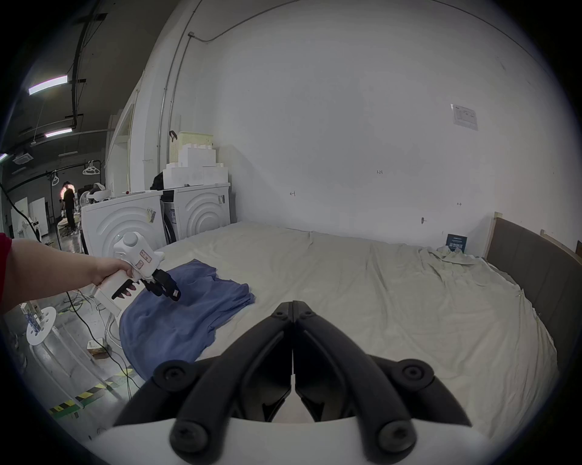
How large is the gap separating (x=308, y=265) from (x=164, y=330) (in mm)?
590

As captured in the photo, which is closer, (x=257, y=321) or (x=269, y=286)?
(x=257, y=321)

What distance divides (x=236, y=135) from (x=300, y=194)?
897 mm

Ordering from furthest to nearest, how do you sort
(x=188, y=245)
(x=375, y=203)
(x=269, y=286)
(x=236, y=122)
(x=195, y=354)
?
(x=236, y=122), (x=375, y=203), (x=188, y=245), (x=269, y=286), (x=195, y=354)

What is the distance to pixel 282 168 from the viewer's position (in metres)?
1.326

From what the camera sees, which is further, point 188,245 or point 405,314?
point 188,245

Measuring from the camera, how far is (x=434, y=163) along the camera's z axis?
31.73 inches

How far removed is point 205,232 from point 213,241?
0.208 metres

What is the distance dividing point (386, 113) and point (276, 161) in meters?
0.926

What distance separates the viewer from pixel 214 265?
2.285 feet

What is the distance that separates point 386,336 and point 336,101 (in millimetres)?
1380

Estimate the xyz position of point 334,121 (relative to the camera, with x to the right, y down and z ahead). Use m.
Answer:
(0.309, -0.794, 1.044)

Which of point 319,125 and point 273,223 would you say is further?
point 273,223

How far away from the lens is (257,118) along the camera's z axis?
1305mm

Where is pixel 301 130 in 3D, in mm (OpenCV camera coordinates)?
(80, -785, 1169)

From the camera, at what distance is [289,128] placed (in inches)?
47.50

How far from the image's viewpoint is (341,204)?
1.183 metres

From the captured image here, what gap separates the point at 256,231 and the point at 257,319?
2.736ft

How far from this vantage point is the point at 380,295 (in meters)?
0.505

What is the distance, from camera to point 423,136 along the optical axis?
2.590 ft

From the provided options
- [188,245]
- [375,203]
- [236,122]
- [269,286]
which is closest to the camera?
[269,286]

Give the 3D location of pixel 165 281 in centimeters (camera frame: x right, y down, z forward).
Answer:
(-33.4, 12.9, 36.6)

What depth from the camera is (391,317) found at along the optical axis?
40.6 centimetres
